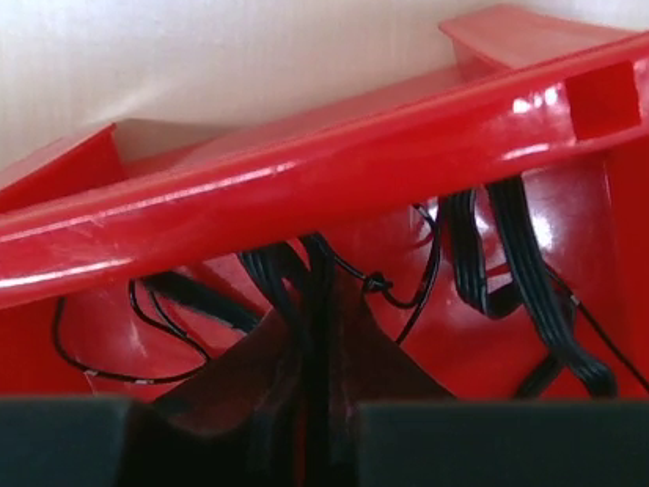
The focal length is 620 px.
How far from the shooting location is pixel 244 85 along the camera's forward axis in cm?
14.2

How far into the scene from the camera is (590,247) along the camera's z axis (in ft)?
0.505

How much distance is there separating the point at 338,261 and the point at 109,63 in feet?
0.231

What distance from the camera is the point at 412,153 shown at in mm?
65

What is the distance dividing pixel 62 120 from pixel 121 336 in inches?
2.29

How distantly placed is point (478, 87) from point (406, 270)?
96mm

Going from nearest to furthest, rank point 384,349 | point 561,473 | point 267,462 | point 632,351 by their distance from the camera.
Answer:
point 561,473 < point 267,462 < point 384,349 < point 632,351

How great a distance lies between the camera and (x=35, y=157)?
0.442 feet

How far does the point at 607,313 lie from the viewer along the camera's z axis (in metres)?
0.161

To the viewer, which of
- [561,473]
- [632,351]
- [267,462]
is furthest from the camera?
[632,351]

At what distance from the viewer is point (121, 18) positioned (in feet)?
0.447

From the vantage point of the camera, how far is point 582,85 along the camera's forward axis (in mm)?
61

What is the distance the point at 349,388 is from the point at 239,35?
3.51 inches

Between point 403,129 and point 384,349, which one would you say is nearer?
point 403,129

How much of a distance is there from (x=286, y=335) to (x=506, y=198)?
44 mm

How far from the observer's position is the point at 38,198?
0.360 feet

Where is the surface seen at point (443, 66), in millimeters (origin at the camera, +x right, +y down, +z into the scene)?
(27, -41, 139)

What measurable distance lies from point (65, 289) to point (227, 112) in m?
0.079

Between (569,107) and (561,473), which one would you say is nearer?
(561,473)

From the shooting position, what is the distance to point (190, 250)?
71 mm

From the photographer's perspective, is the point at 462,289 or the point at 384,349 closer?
the point at 384,349

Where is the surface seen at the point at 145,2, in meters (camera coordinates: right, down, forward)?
(-0.039, -0.053, 0.135)

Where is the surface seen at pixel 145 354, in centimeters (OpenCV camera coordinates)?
(-4.8, 2.9, 16.9)
